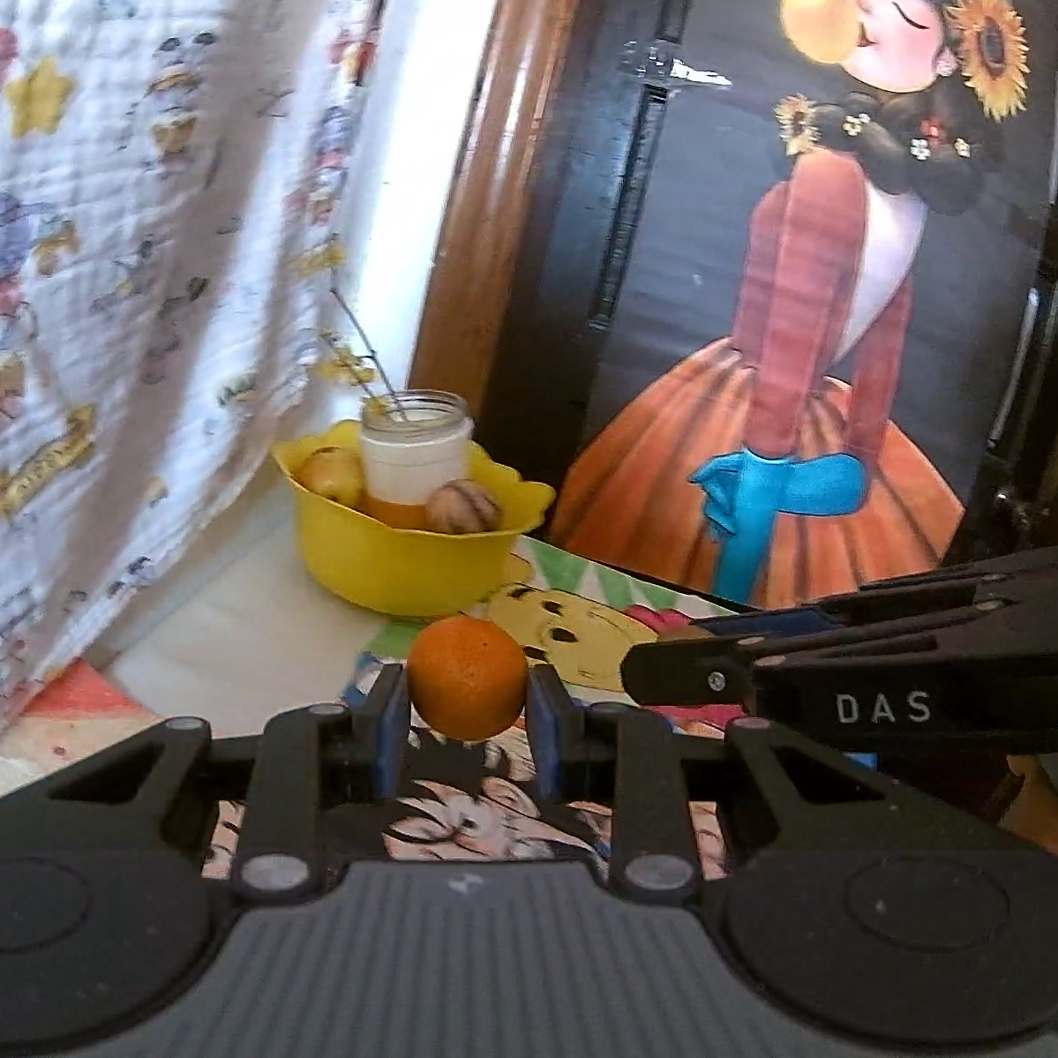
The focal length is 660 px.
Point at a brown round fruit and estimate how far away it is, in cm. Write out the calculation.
Pixel: (459, 510)
Opposite edges: (426, 506), (499, 506)
Size in the image = 499 - 426 = 73 px
Real size: about 5.0 cm
Depth = focal length * real size / size in the image = 660 * 5.0 / 73 = 45.2 cm
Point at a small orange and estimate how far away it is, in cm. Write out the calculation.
Pixel: (468, 669)
Opposite edges: (458, 739), (473, 618)
Size in the image = sqrt((473 - 458)^2 + (739 - 618)^2) = 122 px
Real size: about 3.0 cm
Depth = focal length * real size / size in the image = 660 * 3.0 / 122 = 16.2 cm
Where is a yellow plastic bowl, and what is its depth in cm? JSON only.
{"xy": [385, 570], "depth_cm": 46.5}
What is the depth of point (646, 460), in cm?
84.0
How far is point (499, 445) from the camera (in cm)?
87.3
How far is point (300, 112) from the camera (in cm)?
35.3
